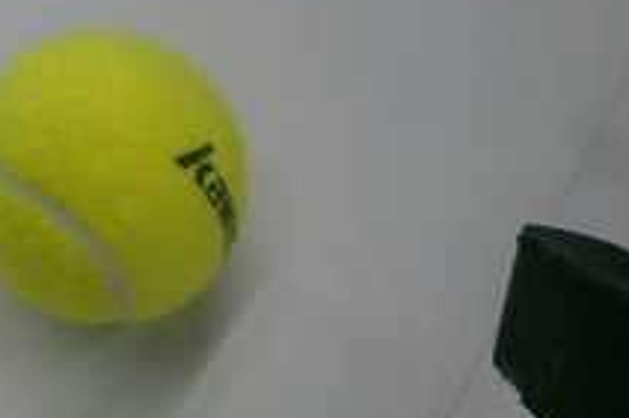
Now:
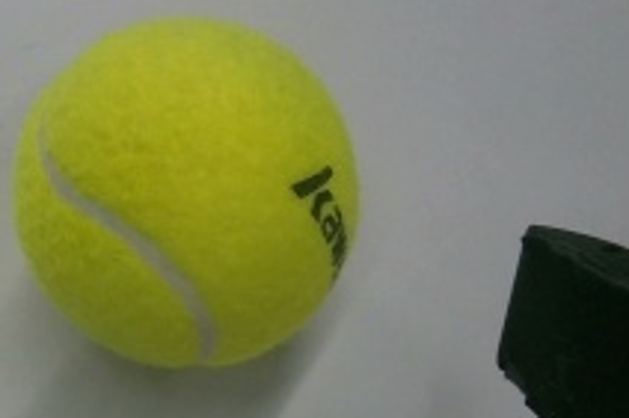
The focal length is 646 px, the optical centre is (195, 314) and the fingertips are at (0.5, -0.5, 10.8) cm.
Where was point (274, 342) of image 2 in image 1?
[183, 297]
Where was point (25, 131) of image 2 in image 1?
out of view
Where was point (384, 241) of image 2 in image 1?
[292, 220]
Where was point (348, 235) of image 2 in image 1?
[235, 203]
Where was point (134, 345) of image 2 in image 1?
[59, 301]
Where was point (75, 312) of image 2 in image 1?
[8, 274]
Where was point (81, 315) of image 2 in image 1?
[13, 277]
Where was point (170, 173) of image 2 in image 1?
[74, 151]
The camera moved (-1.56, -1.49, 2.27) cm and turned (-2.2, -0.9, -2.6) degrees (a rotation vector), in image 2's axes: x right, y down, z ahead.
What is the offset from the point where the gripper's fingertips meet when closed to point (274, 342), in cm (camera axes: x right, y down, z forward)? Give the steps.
Same point in image 1: (183, 297)
Lens distortion: small
With the camera's turn undone = (183, 297) rotated by (2.2, 0.9, 2.6) degrees = (194, 272)
Shift in x = 194 - 274 = -80 px
Pixels from centre = 194 - 195 = -1 px
Depth = (focal length * move right - pixels from centre * move ahead) / shift = (646 * (-1.56) - (-1) * 2.27) / (-80) = (-1007.76 - (-2.27)) / (-80) = -1005.49 / (-80) = 12.6 cm
Right of the camera = (x - centre x) * depth / focal length = (274 - 195) * 12.6 / 646 = 1.5 cm
Down from the camera = (y - centre y) * depth / focal length = (342 - 314) * 12.6 / 646 = 0.5 cm
Offset = (right, down, depth) - fingertips = (1.5, 0.5, 12.6) - (0.5, -0.5, 10.8) = (1.0, 1.0, 1.8) cm
Would closing now pinch that exact spot? maybe
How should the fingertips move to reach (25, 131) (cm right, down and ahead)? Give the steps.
Same point in image 1: out of view, so can't triangulate
Depth ≈ 11.5 cm
Right of the camera = (x - centre x) * depth / focal length = (25 - 195) * 11.5 / 646 = -3.0 cm
Down from the camera = (y - centre y) * depth / focal length = (131 - 314) * 11.5 / 646 = -3.3 cm
Offset = (right, down, depth) - fingertips = (-3.0, -3.3, 11.5) - (0.5, -0.5, 10.8) = (-3.5, -2.8, 0.7) cm
Would closing now pinch that exact spot? no
